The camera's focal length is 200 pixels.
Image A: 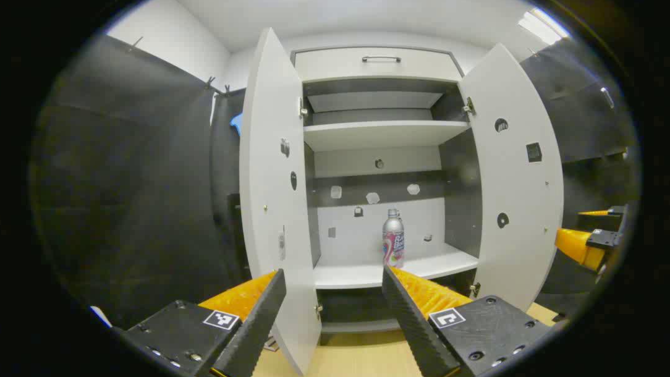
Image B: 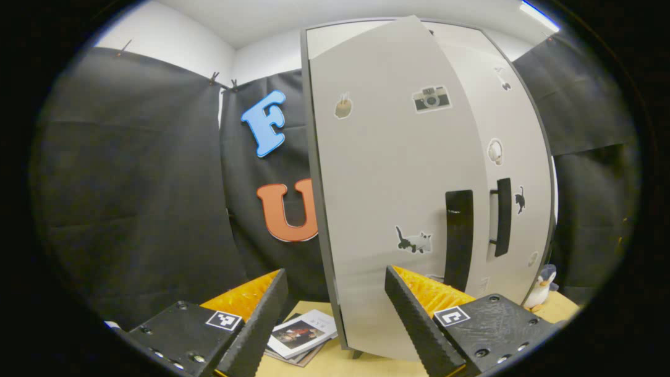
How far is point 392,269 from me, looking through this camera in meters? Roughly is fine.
0.14 m
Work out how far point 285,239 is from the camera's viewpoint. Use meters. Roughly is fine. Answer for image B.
0.90 m
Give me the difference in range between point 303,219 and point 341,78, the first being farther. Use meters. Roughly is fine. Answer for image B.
0.60 m
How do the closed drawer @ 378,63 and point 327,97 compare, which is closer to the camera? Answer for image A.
the closed drawer @ 378,63
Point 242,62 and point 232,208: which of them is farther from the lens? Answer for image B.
point 242,62
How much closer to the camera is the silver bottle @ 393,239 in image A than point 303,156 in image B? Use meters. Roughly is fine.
0.37 m
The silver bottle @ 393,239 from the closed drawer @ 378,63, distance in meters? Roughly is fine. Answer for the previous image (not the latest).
0.56 m
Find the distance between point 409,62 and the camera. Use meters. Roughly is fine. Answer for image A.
0.42 m
